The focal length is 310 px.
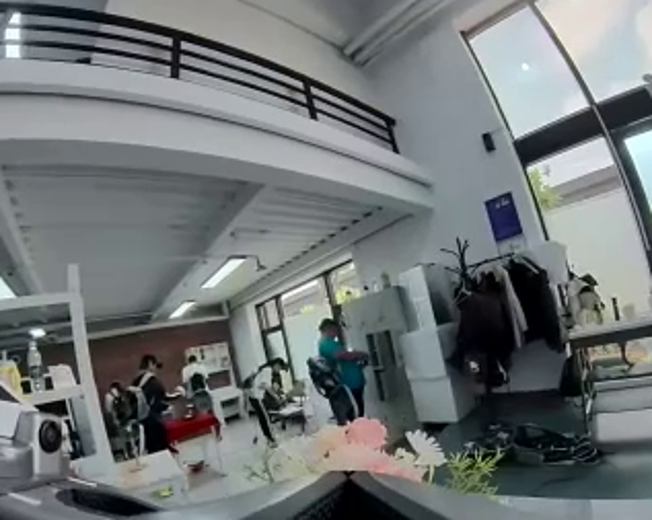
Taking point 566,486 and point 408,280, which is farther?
point 408,280

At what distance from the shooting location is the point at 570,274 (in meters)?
2.291

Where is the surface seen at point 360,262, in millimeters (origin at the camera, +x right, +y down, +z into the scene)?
(490, 21, 4410)

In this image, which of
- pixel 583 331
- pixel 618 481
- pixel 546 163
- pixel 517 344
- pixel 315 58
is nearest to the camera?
pixel 618 481

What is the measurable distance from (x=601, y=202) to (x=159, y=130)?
11.852ft

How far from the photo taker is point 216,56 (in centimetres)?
248.0

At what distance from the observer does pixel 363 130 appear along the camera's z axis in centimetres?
351.4

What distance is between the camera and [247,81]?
8.647 ft

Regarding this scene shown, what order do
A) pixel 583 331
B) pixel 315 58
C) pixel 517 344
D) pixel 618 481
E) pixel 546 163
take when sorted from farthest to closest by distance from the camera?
pixel 315 58
pixel 546 163
pixel 517 344
pixel 583 331
pixel 618 481

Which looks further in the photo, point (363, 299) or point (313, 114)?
point (363, 299)

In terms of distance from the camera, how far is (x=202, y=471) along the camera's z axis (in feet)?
11.176

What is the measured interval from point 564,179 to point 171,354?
234.88 inches

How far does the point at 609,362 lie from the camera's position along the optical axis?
5.486 feet

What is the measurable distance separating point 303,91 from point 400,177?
4.249 ft

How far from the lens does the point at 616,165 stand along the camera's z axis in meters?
2.264

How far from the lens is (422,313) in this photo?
10.325 ft

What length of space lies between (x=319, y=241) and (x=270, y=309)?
142.1 centimetres

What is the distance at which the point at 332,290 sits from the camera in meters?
4.979

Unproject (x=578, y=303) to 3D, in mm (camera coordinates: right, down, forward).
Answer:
(2055, 275, 2069)

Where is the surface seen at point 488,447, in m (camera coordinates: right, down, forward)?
(1.114, 1.255, 1.712)

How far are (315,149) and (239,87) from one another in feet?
2.876

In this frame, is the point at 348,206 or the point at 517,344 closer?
the point at 517,344

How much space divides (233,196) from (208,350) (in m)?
3.102
